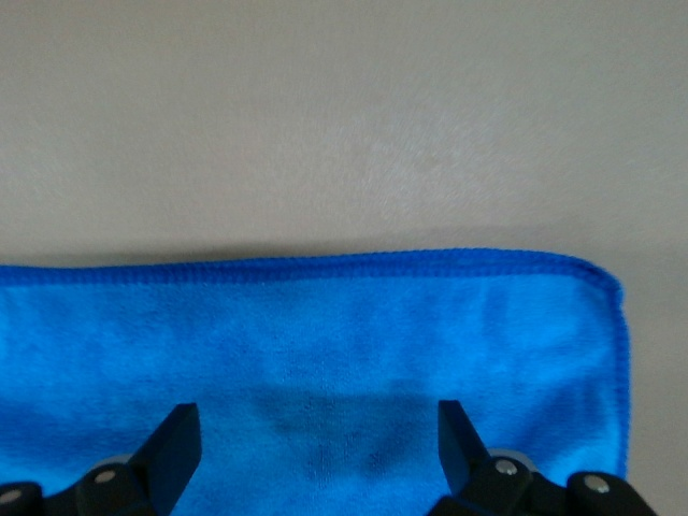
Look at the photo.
Operator: Measured only along the gripper's pointing direction, how far away from the fingertips is the towel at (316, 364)?
Robot: 7 millimetres.
Operator: how much do we translate the arm in the plane at right angles to the fingers to target the towel
Robot: Left 1 millimetre / up 16 millimetres.
